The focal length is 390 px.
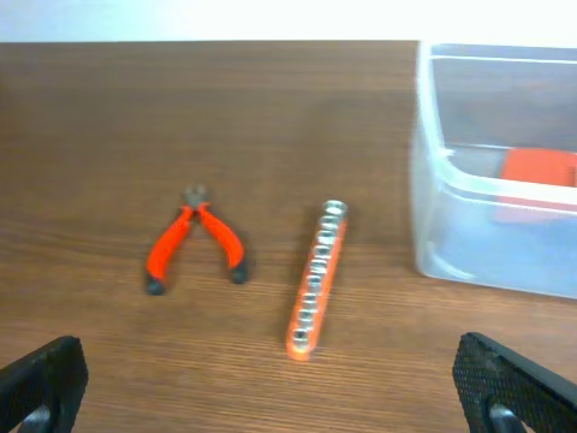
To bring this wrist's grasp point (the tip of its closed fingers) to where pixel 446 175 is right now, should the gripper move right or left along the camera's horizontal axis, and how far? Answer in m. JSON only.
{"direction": "right", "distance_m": 0.088}

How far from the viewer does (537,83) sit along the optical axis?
327 mm

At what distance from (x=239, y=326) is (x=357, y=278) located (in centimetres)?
8.8

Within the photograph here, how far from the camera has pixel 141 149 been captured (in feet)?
1.290

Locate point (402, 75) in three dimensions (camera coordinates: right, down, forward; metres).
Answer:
(0.140, -0.174, 0.486)

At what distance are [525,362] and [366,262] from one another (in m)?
0.210

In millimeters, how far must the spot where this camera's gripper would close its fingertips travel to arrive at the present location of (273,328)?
161

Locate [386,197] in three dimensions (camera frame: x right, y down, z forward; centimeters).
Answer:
(8.3, -1.6, 33.4)

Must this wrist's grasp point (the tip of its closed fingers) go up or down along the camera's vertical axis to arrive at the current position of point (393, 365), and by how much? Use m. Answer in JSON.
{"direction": "down", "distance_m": 0.054}

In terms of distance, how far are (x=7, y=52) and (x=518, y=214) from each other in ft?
2.381

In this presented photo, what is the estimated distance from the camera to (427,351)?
238mm

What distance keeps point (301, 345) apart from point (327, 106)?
290 mm

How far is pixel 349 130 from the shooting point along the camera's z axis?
0.406 meters

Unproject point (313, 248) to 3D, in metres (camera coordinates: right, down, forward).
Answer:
(0.018, 0.024, 0.298)

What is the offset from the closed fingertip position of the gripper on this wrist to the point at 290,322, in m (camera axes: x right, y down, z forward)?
(0.006, 0.035, 0.159)

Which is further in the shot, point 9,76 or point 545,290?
point 9,76

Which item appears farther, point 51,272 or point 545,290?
point 51,272

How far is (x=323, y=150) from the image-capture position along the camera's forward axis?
382mm

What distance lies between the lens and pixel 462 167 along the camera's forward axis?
0.357 meters

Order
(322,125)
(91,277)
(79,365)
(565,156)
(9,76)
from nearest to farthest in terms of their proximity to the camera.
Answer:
(79,365)
(91,277)
(565,156)
(322,125)
(9,76)

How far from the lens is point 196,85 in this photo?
485 millimetres

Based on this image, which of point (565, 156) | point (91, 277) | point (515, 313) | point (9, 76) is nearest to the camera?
point (515, 313)

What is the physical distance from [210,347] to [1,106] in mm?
440

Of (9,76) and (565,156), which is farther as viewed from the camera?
(9,76)

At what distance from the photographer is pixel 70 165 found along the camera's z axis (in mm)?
379

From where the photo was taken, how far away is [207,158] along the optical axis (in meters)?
0.380

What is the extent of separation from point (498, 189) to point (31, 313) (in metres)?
0.302
